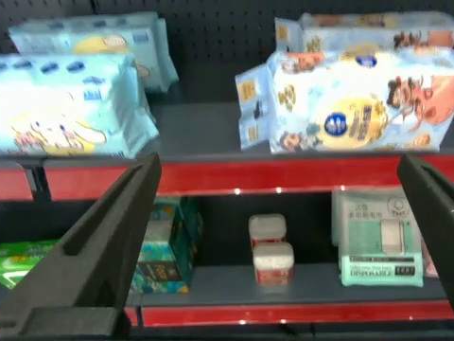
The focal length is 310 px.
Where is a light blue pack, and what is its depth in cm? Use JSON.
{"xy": [46, 104], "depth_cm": 33.6}
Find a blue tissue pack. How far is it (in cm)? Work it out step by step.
Pixel: (328, 100)
Edge pixels: (355, 54), (356, 150)
Size in the image = √((356 − 355)² + (150 − 54)²) = 96 px
Real size ≈ 10.8 cm
Depth = focal length × real size ÷ size in the image = 310 × 10.8 ÷ 96 = 34.9 cm
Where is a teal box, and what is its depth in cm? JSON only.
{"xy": [165, 266], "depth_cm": 59.2}
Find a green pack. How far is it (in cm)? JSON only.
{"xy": [10, 260], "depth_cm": 63.8}
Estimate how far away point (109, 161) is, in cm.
37.9
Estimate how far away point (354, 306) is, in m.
0.650
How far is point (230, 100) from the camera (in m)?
0.481
